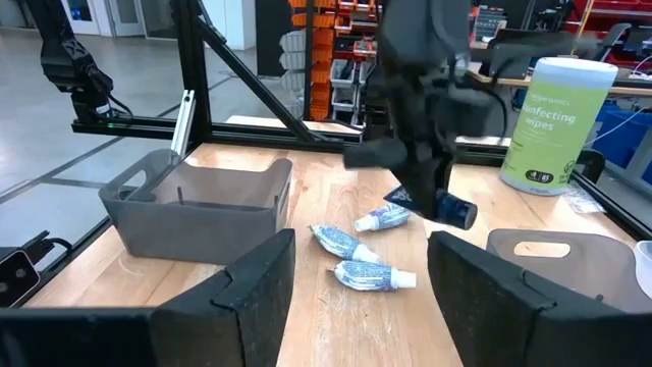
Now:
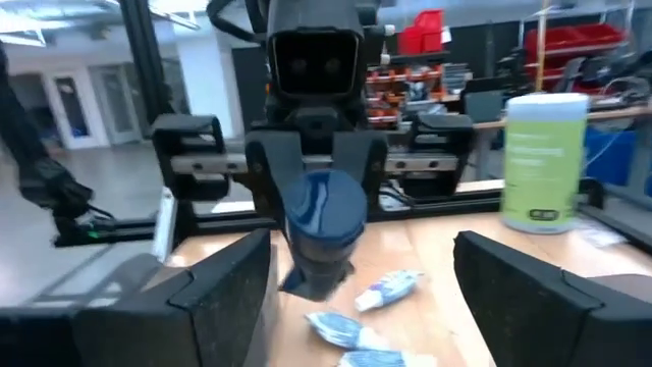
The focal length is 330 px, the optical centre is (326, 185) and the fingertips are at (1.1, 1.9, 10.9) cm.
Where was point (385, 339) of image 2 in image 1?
[377, 256]
